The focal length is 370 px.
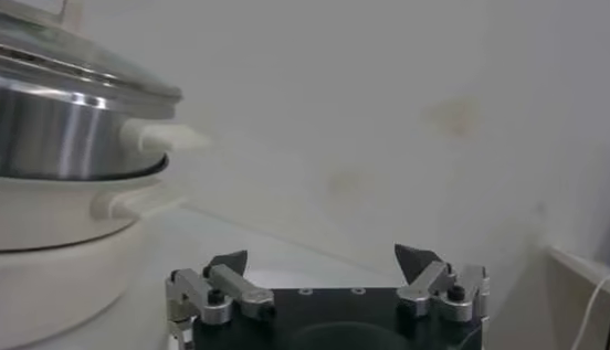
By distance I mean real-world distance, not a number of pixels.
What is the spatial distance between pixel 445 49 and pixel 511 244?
14.95 inches

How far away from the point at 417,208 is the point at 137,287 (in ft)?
1.584

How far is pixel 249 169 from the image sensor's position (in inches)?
27.09

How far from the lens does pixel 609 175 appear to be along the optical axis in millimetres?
641

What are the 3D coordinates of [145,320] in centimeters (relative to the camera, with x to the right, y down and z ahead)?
(-15.9, 14.5, 36.7)

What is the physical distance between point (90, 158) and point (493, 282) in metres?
0.708

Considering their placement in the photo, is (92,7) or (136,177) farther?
(92,7)

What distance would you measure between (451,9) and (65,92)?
0.597 metres

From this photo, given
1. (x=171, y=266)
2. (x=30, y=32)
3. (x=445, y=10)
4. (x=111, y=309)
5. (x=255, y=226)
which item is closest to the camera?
(x=30, y=32)

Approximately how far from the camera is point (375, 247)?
2.304ft

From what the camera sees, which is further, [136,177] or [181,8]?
[181,8]

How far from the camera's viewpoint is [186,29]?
651 millimetres

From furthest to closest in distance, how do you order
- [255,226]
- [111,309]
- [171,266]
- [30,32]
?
1. [255,226]
2. [171,266]
3. [111,309]
4. [30,32]

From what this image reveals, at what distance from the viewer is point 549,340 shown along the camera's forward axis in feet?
2.322

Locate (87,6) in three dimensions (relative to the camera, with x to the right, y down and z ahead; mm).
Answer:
(-390, -303, 650)

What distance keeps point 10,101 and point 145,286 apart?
26.2 centimetres

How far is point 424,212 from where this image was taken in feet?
2.235

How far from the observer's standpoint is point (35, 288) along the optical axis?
27.9 centimetres

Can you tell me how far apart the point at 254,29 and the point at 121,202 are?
45.6cm

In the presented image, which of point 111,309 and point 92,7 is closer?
point 111,309

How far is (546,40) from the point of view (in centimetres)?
60.9

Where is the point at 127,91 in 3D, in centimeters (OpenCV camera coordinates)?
(-13.5, -6.4, 27.8)

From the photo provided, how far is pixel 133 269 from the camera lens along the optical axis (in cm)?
40.3
